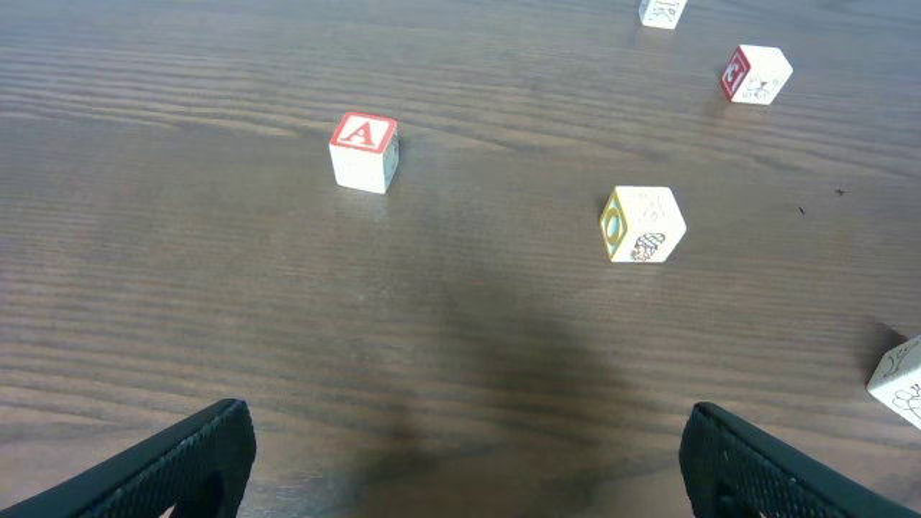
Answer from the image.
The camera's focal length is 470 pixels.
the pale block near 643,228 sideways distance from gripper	8.9 centimeters right
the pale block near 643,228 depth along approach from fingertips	14.3 centimeters
